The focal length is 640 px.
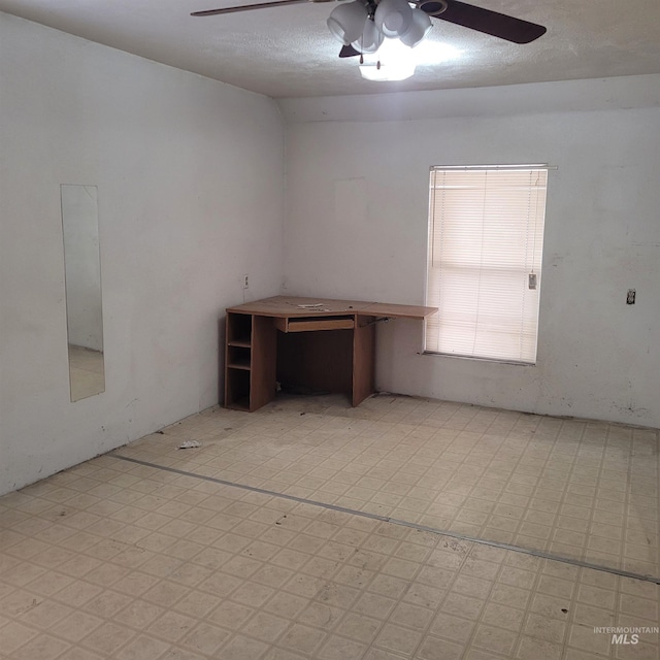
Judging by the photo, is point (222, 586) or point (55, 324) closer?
point (222, 586)

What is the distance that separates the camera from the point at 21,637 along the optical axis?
2.46 m

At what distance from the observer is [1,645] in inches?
95.3

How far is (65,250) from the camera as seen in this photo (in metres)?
3.83

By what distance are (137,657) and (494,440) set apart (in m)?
3.00

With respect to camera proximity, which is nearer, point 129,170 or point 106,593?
point 106,593

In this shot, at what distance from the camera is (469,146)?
524 cm

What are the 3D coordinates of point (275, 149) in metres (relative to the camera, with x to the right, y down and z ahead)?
(-0.49, -1.64, 5.81)

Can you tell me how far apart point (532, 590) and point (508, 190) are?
3.34 meters

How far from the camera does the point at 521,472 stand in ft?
13.4

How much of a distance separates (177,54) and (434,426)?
126 inches

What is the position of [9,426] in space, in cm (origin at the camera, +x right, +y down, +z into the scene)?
(-179, 54, 359)

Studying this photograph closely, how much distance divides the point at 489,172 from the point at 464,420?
6.63 feet

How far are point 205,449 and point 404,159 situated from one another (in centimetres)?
293

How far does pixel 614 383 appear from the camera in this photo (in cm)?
501

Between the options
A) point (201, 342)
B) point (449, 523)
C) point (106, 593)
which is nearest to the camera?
point (106, 593)

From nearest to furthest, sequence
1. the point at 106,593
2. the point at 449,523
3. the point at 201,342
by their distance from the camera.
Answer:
1. the point at 106,593
2. the point at 449,523
3. the point at 201,342

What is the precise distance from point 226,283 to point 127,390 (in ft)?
4.34

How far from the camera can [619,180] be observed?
4812 mm

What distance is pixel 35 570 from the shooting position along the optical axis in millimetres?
2918

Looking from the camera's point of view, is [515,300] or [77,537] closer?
[77,537]

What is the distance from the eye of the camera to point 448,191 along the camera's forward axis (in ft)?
17.7

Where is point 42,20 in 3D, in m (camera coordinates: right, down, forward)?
(-1.54, -1.66, 3.44)
